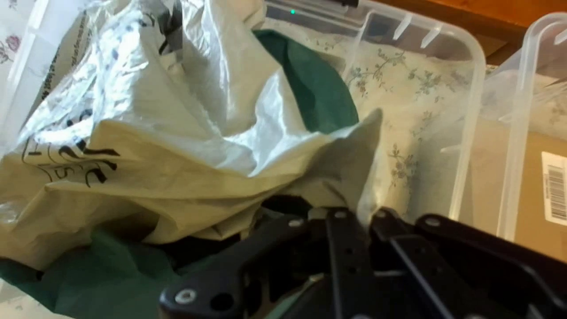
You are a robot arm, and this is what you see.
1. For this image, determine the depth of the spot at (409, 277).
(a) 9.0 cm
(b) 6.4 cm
a
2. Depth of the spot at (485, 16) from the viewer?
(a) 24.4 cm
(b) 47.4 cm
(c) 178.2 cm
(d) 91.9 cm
b
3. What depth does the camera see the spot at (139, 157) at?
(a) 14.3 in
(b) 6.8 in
b
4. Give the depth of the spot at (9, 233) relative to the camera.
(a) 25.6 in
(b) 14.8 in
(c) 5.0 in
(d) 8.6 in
d
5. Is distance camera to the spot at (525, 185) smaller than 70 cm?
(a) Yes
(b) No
a
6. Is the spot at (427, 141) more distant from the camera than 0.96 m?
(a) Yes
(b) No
b
